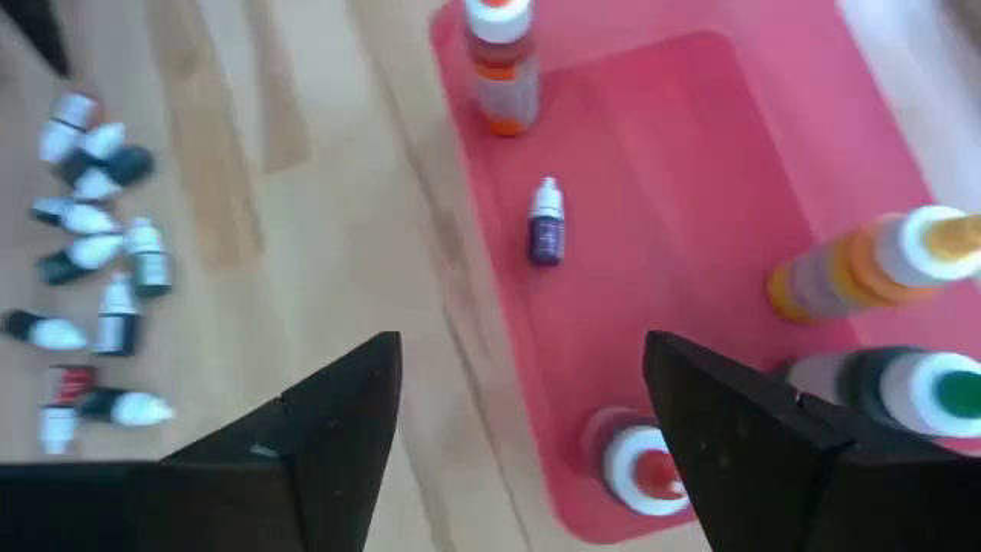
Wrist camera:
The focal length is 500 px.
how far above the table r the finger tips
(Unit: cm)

16.2

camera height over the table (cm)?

27.3

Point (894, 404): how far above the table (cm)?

8.6

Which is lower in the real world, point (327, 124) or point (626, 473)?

point (327, 124)

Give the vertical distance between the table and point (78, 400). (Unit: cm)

1.6

